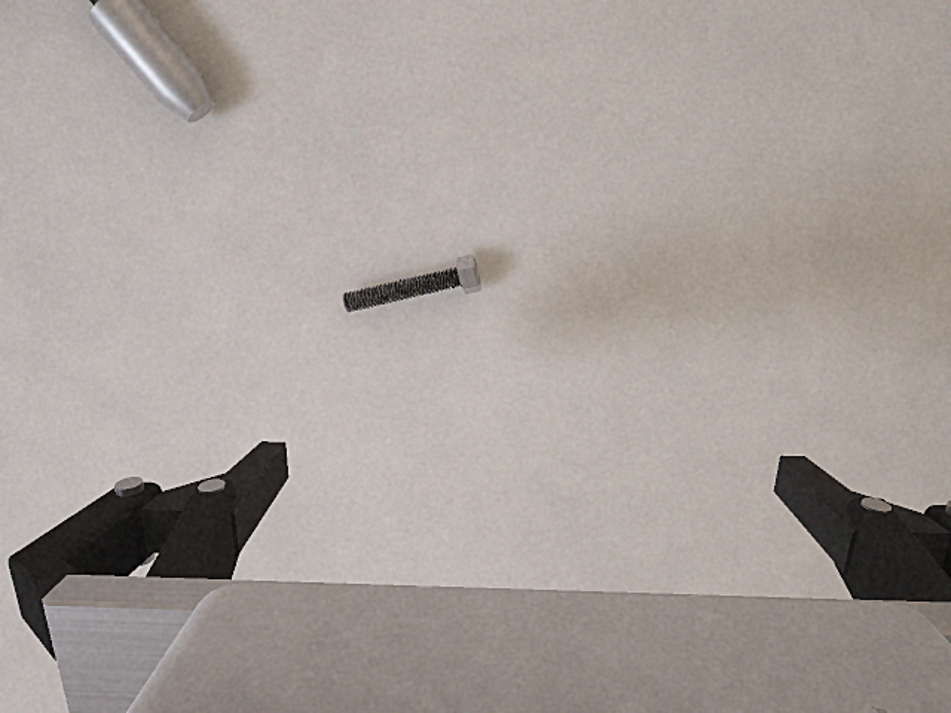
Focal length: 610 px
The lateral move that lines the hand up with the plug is 9.1 centimetres left.
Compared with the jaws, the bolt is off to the left.
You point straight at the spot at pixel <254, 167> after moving 7.4 centimetres left and 6.3 centimetres up.
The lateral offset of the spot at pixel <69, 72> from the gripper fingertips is 12.1 centimetres left.
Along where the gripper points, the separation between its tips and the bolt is 4.7 centimetres.
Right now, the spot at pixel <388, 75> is 10.6 centimetres from the gripper tips.
